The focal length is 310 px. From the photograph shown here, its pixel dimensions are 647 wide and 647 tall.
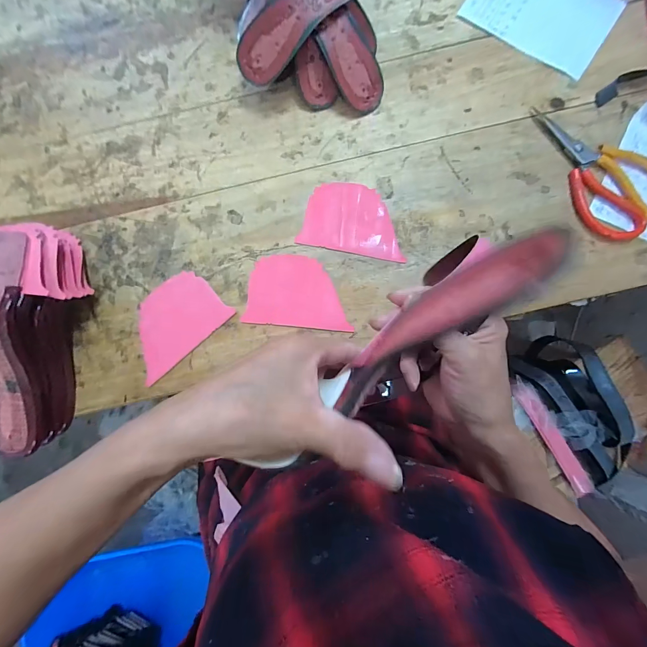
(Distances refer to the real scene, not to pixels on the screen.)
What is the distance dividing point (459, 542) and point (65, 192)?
56.7cm

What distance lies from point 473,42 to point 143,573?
61.61 inches

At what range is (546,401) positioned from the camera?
0.546m

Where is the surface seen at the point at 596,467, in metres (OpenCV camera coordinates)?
(0.455, 0.239, 0.527)

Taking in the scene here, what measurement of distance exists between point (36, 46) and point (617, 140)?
2.591ft

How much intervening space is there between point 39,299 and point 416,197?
0.445 meters

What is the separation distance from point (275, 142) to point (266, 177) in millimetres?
48

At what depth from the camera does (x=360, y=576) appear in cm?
17.0

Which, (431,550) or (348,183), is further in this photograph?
(348,183)

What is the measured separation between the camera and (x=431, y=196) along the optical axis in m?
0.396

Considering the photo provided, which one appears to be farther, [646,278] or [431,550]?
[646,278]

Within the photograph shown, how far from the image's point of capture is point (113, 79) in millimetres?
426

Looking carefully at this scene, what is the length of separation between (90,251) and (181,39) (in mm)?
317

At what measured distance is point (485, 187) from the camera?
392mm

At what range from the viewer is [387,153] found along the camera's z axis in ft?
1.323

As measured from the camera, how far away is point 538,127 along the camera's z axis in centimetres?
40.0

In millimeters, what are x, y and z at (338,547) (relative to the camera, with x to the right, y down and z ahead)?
(9, 129, 182)

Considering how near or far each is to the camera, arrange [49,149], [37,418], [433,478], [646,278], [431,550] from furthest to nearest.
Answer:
[49,149] → [646,278] → [37,418] → [433,478] → [431,550]

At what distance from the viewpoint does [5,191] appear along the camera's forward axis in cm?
41.4

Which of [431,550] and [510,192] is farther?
[510,192]

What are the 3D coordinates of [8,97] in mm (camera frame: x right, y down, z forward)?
(-433, -311, 430)

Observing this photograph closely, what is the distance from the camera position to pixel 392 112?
40.8cm

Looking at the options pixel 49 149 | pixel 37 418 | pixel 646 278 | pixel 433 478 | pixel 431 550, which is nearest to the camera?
pixel 431 550
